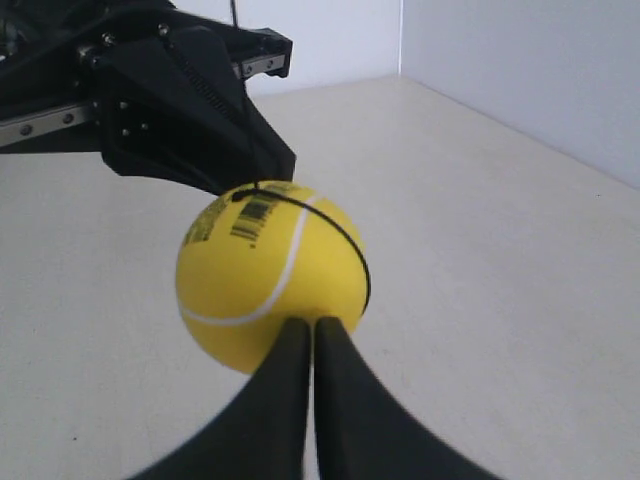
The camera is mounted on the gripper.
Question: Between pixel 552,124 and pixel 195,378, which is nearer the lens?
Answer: pixel 195,378

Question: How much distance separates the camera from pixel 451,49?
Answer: 0.781 metres

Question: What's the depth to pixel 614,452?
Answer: 0.254 metres

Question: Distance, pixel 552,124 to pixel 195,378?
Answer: 0.522 metres

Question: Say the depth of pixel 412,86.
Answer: 0.907 metres

